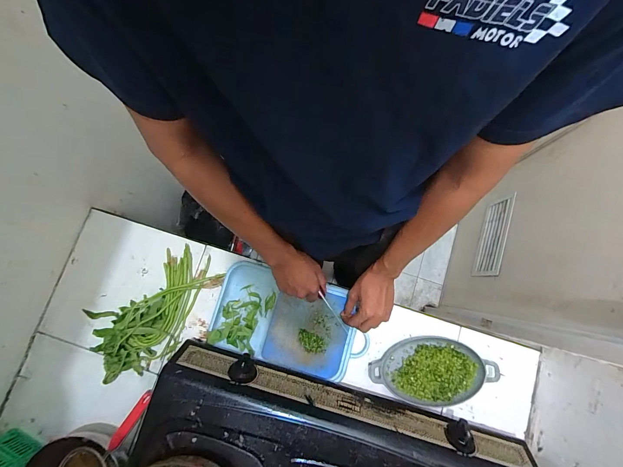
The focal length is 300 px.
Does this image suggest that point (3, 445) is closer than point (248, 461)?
No

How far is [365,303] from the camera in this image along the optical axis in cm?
56.4

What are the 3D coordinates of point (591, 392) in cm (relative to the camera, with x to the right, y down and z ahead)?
(48.0, 27.3, 51.6)

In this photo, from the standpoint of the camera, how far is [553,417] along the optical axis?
56.9cm

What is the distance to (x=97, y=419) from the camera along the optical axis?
24.66 inches

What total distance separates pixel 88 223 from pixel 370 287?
67.2 centimetres

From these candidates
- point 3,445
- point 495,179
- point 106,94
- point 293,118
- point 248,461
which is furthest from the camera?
point 106,94

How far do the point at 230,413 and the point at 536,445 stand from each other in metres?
0.587

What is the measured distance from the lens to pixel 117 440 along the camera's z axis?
54.1cm

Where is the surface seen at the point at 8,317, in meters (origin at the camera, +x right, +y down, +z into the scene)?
(-0.602, 0.168, 0.598)

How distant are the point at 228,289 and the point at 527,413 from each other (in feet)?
2.216

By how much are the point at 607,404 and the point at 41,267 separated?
1074 mm

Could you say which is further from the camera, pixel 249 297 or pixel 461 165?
pixel 249 297

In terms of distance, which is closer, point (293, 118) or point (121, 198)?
point (293, 118)

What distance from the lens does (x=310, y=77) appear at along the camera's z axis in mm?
274

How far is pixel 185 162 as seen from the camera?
383 millimetres

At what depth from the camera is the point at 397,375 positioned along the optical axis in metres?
0.631

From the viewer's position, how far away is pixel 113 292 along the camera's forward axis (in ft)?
2.221

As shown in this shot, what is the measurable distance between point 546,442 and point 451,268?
34.72 inches

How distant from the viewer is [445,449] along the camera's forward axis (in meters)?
0.525

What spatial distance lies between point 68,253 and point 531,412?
1055 millimetres

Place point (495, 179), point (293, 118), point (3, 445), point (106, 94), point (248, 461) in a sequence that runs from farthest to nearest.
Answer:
1. point (106, 94)
2. point (3, 445)
3. point (248, 461)
4. point (495, 179)
5. point (293, 118)

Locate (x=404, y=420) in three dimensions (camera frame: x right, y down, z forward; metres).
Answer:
(0.173, 0.347, 0.559)
